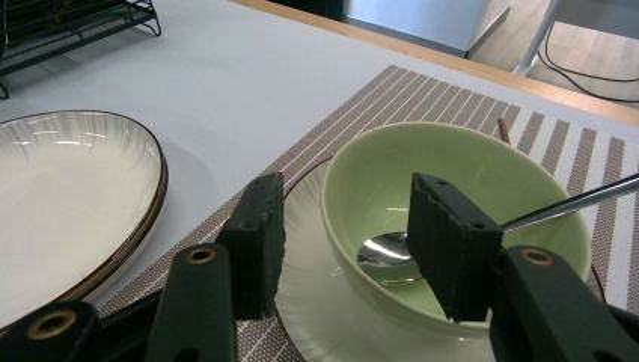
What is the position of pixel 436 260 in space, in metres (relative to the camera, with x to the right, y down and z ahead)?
(0.030, 0.021, 0.083)

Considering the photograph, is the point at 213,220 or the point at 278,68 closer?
the point at 213,220

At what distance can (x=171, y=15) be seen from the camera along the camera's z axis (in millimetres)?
496

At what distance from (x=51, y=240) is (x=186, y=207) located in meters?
0.084

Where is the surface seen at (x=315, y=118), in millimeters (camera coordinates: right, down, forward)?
(-3, -60, 321)

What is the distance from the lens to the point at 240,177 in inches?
10.49

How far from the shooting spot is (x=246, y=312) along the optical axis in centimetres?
7.9

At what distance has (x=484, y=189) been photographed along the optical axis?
194 mm

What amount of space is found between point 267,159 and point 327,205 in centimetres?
13.4

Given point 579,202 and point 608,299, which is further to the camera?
point 608,299

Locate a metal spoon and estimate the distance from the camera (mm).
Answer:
(388, 249), 188 mm

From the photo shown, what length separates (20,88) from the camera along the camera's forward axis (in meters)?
0.355

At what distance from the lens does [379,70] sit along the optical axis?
15.21 inches

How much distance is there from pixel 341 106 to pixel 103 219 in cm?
22.8

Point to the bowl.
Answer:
[452,174]

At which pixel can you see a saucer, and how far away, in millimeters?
[315, 309], 182 millimeters

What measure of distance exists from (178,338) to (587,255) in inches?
6.25

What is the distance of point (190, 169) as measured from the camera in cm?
27.1

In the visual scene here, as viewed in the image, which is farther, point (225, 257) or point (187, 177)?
point (187, 177)

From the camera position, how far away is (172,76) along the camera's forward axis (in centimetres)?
37.4

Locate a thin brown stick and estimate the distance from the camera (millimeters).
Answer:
(502, 128), 253 millimeters
